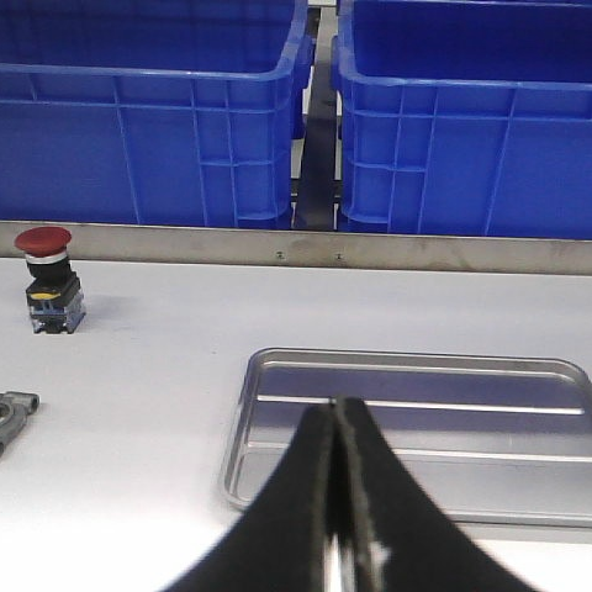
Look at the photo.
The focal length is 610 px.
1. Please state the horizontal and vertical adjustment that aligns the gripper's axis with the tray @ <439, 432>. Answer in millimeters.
Right: 67 millimeters, down: 149 millimeters.
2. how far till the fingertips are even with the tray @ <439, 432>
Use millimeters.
225 millimeters.
